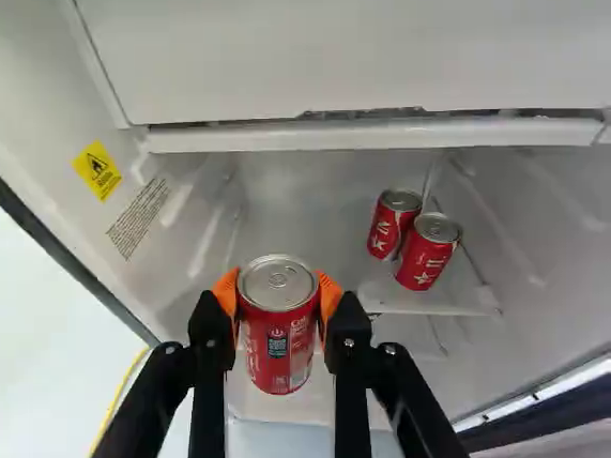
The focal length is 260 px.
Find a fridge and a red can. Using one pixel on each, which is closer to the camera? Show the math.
Fridge: pixel (177, 128), depth ≈ 19.7 cm
Red can: pixel (398, 205), depth ≈ 34.0 cm
Compare the depths: 19.7 < 34.0
Closer: fridge
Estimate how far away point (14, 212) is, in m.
0.14
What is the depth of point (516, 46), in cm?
13.4
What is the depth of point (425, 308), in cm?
33.9
